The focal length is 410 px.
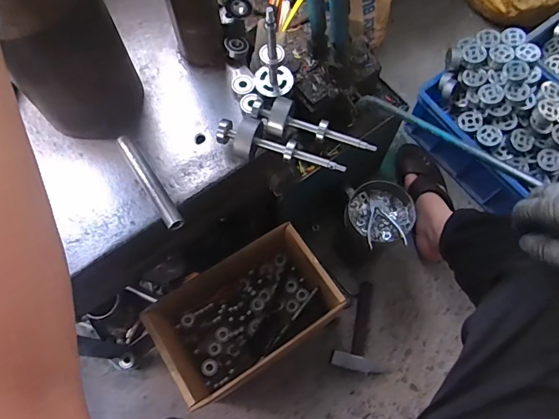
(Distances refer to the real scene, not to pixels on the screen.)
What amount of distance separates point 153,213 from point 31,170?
0.252 metres

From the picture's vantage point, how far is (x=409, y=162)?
1010 millimetres

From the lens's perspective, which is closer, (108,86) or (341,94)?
(108,86)

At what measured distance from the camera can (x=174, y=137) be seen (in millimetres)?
561

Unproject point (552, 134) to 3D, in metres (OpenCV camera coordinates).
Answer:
(0.607, -0.165, 0.897)

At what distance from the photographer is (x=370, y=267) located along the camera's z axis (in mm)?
954

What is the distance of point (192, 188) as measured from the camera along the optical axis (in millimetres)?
531

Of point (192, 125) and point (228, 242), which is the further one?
point (228, 242)

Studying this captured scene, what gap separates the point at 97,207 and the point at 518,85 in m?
0.886

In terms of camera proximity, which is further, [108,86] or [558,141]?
[558,141]

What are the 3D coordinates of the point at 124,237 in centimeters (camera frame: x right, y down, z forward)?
(-18.8, 3.5, 50.9)

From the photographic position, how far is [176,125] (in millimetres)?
570

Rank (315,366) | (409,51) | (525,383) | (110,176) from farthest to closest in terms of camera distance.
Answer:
(409,51)
(315,366)
(110,176)
(525,383)

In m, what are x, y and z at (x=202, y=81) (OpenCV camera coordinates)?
(-0.108, -0.180, 0.596)

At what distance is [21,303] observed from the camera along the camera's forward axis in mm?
213

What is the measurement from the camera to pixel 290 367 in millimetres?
854

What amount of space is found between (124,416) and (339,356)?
1.513ft

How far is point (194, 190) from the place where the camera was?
530 mm

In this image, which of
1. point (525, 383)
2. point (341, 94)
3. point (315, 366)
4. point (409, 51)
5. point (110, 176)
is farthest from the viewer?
point (409, 51)

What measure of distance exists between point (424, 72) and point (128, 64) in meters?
0.838

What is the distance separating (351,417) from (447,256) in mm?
395

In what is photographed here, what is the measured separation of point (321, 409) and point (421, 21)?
41.97 inches

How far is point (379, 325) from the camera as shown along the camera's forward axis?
90.9 centimetres
